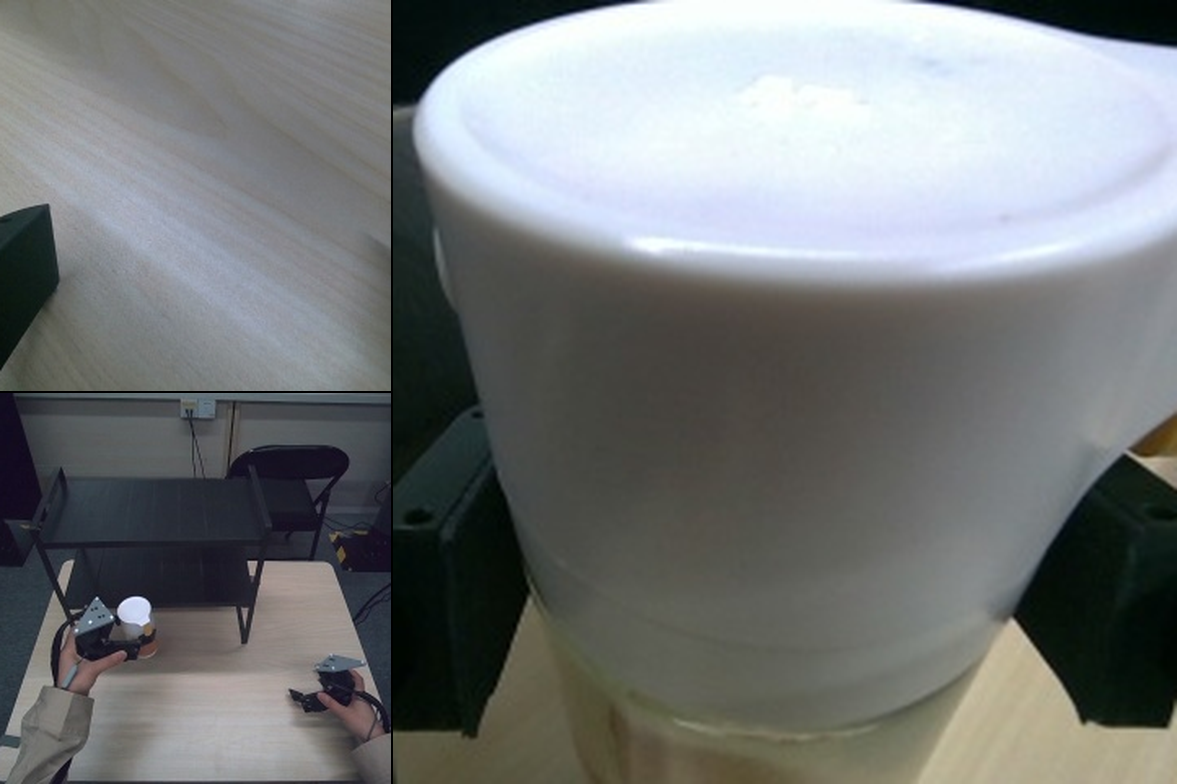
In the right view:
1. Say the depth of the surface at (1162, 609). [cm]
The surface at (1162, 609) sits about 7.6 cm away.
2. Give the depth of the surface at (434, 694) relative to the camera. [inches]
Around 2.7 in.
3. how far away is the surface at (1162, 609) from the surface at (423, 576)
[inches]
Roughly 2.9 in in a straight line.
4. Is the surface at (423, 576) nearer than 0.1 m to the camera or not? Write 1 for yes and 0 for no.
1
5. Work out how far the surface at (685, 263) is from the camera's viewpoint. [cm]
Looks like 4.3 cm.
